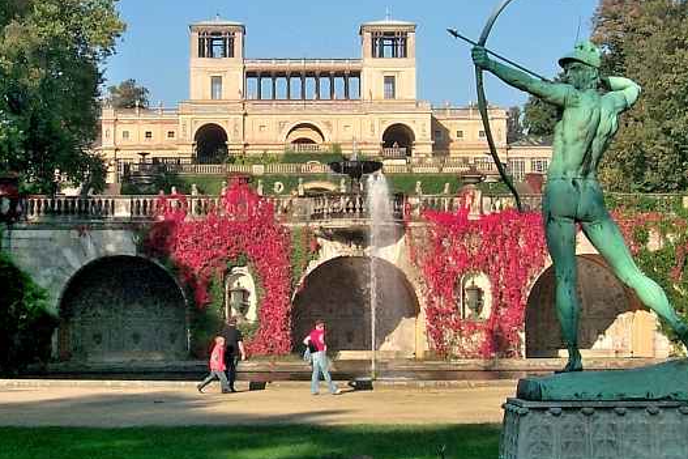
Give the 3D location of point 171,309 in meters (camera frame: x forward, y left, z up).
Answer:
(34.31, 5.27, -2.44)

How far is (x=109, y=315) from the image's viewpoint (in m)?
34.0

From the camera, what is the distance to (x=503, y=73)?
987cm

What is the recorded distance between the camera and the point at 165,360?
108 ft

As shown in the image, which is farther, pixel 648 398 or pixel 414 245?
pixel 414 245

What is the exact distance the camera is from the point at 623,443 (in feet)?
29.3

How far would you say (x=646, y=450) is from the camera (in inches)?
353

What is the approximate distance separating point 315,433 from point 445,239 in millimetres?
20295

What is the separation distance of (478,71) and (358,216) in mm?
22312

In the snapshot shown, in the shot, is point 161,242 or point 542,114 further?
point 542,114

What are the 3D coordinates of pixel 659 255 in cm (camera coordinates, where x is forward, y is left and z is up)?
(3324, -929, -77)

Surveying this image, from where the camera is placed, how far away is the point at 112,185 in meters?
63.5

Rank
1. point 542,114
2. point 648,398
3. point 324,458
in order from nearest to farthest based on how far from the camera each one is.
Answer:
point 648,398 → point 324,458 → point 542,114

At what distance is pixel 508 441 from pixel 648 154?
30.4 metres

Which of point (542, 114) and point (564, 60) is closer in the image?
point (564, 60)

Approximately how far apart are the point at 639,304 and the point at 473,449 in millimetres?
24220

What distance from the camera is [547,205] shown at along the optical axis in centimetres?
978

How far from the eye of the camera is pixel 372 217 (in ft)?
106

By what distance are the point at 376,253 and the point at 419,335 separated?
2.94m

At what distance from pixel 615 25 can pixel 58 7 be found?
82.3 feet

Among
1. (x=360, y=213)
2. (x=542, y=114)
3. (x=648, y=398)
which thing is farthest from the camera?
(x=542, y=114)

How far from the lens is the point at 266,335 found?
32.8 m

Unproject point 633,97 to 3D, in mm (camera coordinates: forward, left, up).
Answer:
(10051, -2587, 1178)
